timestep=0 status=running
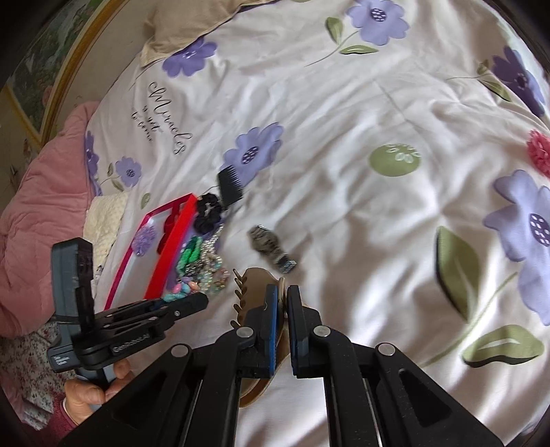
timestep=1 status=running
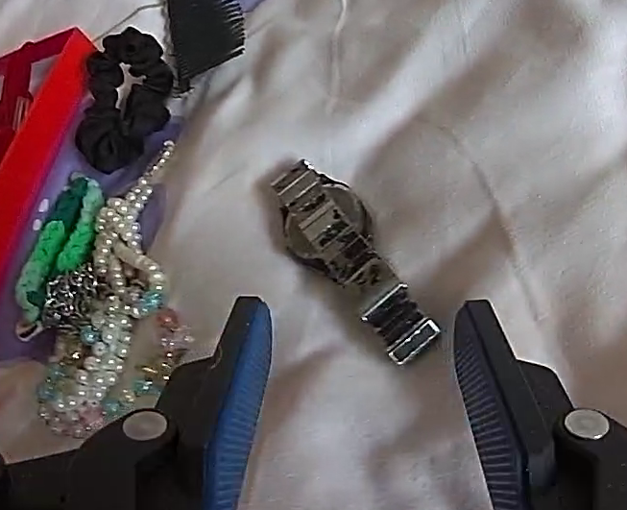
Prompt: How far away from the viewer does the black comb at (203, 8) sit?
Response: The range from the camera to the black comb at (203, 8) is 32.0 centimeters.

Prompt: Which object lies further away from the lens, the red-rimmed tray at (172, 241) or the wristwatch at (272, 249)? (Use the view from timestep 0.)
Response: Between the red-rimmed tray at (172, 241) and the wristwatch at (272, 249), the one lying at greater depth is the red-rimmed tray.

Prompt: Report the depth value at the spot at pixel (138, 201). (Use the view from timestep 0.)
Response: Relative to the camera, the spot at pixel (138, 201) sits at a depth of 59.1 centimeters.

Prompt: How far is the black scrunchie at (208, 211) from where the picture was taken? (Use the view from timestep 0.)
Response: As far as I can tell, the black scrunchie at (208, 211) is 37.7 centimeters from the camera.

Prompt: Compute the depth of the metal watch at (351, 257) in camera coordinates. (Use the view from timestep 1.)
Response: The distance between the camera and the metal watch at (351, 257) comes out to 18.8 centimeters.

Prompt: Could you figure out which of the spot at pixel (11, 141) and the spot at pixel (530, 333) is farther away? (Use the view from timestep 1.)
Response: Seen from the camera, of the spot at pixel (11, 141) and the spot at pixel (530, 333) the further one is the spot at pixel (11, 141).

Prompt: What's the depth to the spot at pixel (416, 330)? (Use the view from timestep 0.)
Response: Measured from the camera, the spot at pixel (416, 330) is 11.8 centimeters away.

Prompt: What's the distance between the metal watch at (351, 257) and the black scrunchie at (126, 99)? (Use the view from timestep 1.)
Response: The Euclidean distance from the metal watch at (351, 257) to the black scrunchie at (126, 99) measures 18.2 centimeters.

